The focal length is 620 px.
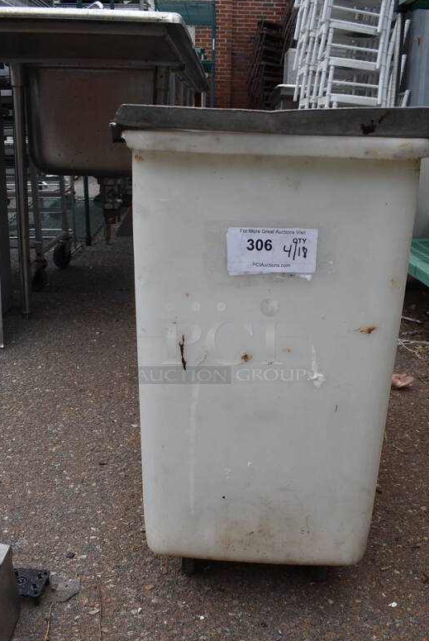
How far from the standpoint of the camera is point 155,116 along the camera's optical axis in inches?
45.4

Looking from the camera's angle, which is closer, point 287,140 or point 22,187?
point 287,140

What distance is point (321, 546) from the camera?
4.56 feet

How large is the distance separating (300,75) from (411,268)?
3.80 metres

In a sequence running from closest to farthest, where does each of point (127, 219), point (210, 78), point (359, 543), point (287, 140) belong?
point (287, 140) → point (359, 543) → point (127, 219) → point (210, 78)

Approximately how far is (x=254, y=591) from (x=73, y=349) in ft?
5.98

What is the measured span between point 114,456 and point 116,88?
6.58 feet

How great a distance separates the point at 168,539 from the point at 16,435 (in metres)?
1.01

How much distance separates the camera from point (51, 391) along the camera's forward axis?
8.46ft

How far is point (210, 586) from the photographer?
1.51m

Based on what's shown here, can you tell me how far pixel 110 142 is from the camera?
3236 millimetres

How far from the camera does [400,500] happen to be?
187cm

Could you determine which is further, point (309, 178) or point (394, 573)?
point (394, 573)

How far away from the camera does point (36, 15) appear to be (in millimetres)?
2405

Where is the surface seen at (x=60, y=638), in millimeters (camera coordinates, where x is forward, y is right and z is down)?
(1341, -338, 698)

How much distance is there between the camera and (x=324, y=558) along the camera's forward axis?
140cm

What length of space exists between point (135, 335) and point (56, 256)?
1.53 m

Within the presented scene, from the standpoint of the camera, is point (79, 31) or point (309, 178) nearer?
point (309, 178)

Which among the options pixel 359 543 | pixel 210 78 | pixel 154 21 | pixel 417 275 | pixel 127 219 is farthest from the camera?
pixel 210 78

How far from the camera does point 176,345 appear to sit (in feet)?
4.19

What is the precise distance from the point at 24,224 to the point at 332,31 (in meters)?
3.51

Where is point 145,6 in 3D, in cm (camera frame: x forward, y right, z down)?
(569, -62, -284)

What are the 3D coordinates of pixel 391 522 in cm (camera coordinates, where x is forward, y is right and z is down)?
(177, 51, 58)
